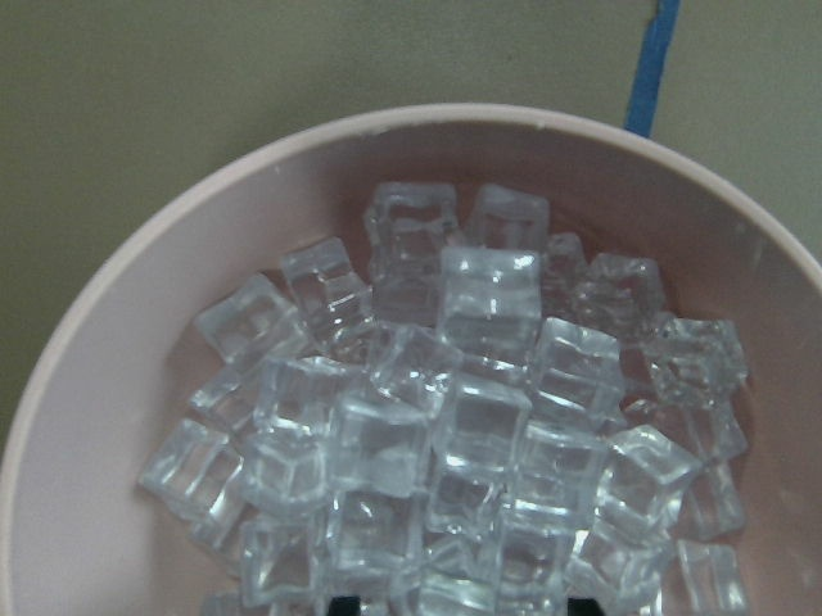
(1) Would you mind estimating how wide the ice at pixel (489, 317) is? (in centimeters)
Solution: 2.6 centimetres
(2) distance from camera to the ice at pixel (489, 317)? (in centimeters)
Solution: 15.4 centimetres
